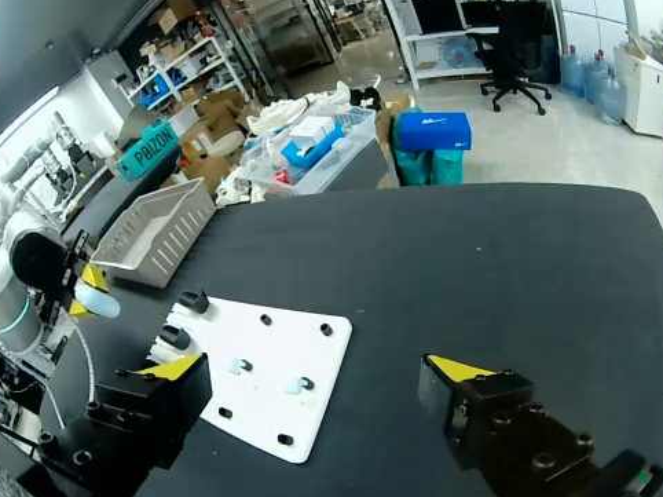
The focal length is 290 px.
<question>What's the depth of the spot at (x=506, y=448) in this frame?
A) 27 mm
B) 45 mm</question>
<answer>B) 45 mm</answer>
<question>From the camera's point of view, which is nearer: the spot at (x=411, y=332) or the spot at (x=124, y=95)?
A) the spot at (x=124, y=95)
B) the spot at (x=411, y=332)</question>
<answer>B) the spot at (x=411, y=332)</answer>
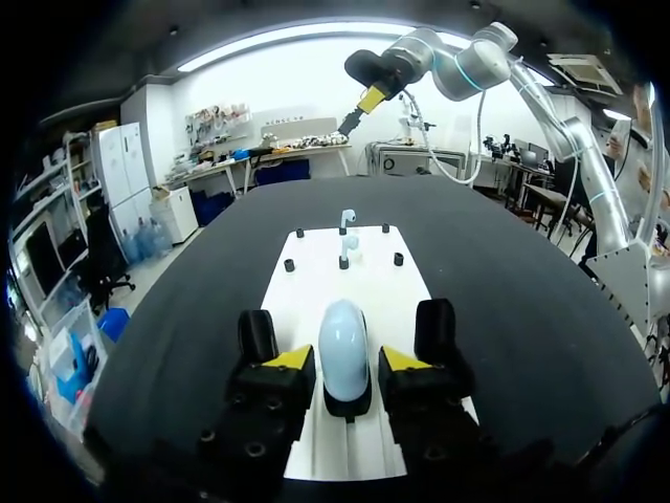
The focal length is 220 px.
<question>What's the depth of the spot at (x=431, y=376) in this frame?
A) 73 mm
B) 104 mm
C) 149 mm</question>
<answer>A) 73 mm</answer>
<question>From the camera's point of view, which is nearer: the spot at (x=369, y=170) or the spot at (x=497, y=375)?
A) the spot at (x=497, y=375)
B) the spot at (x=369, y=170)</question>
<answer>A) the spot at (x=497, y=375)</answer>
